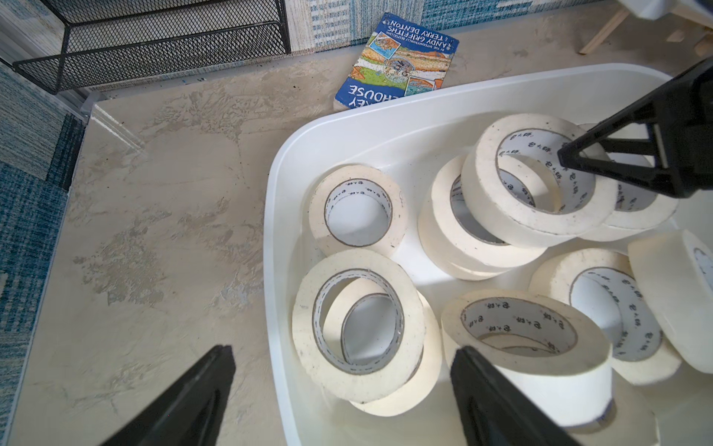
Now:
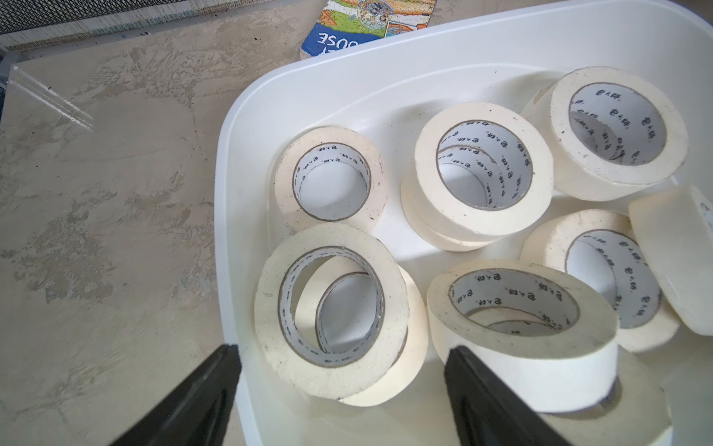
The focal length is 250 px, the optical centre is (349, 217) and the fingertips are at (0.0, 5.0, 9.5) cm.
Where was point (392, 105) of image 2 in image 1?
[412, 147]
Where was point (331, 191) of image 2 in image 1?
[357, 220]
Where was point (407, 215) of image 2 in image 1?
[424, 245]
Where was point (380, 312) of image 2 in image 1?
[400, 328]
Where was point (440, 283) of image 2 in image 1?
[454, 307]
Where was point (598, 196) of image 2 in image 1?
[599, 237]
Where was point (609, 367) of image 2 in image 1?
[604, 389]
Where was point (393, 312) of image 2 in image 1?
[411, 329]
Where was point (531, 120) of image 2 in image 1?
[534, 168]
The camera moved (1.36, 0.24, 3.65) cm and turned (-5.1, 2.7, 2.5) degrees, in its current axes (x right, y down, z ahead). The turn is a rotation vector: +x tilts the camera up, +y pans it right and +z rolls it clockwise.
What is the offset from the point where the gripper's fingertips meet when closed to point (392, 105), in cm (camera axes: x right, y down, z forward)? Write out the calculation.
Match in image 1: (412, 147)
Lens distortion: small, but non-square pixels can throw off triangulation
Depth by eye ≈ 29.0 cm
Right of the camera ≈ 5.0 cm
Down from the camera ≈ -12.2 cm
From the fingertips = (right, down, depth) - fingertips = (5.0, -12.2, 29.0) - (0.0, 5.0, 9.5) = (5.0, -17.2, 19.5) cm
Between the fingers? no
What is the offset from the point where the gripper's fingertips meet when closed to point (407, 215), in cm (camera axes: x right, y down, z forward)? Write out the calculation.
Match in image 1: (424, 245)
Lens distortion: small
Without the rotation = (424, 245) rotated by (5.1, -2.7, -2.5) degrees = (412, 219)
Shift in x = 412 - 407 = 5 px, too small to triangulate
Depth by eye ≈ 26.4 cm
Right of the camera = (x - centre x) × depth / focal length = (407 - 349) × 26.4 / 250 = 6.1 cm
Down from the camera = (y - centre y) × depth / focal length = (215 - 217) × 26.4 / 250 = -0.2 cm
From the fingertips = (right, down, depth) - fingertips = (6.1, -0.2, 26.4) - (0.0, 5.0, 9.5) = (6.1, -5.2, 16.9) cm
Between the fingers? no
